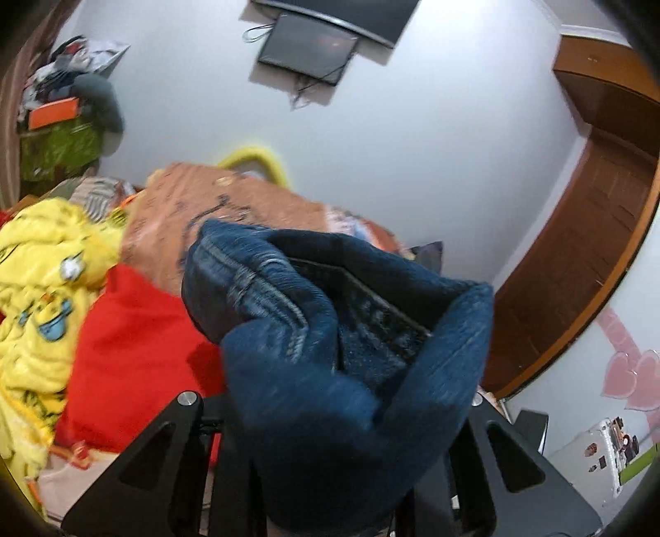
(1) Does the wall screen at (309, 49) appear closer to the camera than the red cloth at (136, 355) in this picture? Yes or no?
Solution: no
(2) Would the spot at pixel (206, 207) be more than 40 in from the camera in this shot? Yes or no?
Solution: no
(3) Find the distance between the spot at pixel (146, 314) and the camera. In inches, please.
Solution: 10.4 in
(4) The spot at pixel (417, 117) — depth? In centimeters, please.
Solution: 110.2 cm
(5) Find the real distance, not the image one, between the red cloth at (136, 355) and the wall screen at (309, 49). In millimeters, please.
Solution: 1200 mm
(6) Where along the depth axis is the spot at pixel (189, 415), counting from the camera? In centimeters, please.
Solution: 5.6 cm
